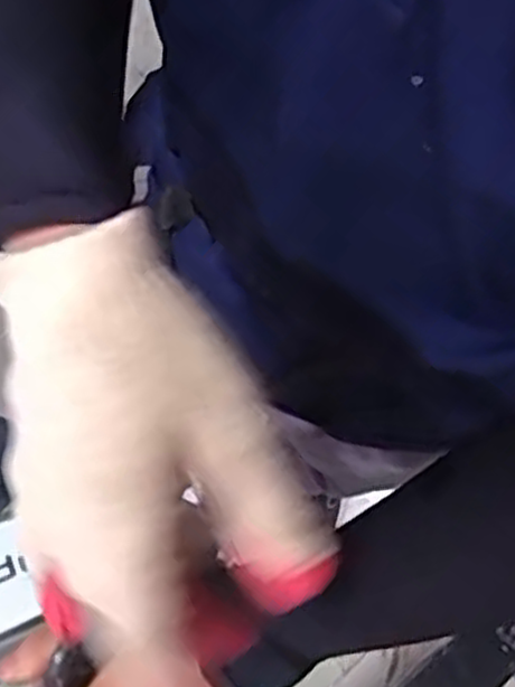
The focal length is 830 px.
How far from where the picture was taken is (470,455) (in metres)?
0.411

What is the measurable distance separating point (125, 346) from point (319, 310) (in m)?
0.186

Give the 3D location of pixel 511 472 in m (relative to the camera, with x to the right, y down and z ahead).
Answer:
(0.116, 0.059, 0.385)

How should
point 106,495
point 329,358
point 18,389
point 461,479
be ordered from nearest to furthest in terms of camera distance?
point 106,495
point 18,389
point 461,479
point 329,358

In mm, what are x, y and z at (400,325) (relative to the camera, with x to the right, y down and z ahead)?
(72, -9, 416)

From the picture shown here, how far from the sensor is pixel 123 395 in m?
0.270

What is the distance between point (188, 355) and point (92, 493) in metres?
0.054

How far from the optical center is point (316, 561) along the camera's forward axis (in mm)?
277

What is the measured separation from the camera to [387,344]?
440mm

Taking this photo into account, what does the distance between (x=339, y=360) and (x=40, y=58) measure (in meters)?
0.241

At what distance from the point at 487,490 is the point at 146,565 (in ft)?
0.601

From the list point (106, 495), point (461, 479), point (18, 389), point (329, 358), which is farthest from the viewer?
point (329, 358)

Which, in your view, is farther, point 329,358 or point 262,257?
point 329,358

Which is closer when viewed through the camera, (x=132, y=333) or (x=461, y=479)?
(x=132, y=333)

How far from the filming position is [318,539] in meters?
0.279

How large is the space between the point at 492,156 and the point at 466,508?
185 millimetres

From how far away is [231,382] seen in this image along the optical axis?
0.279m

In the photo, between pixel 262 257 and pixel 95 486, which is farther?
pixel 262 257

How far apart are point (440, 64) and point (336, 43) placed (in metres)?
0.040

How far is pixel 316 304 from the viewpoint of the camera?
0.438 meters

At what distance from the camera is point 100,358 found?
273mm

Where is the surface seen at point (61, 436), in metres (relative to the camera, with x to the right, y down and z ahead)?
(-0.066, 0.031, 0.281)

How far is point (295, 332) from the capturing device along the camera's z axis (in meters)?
0.476
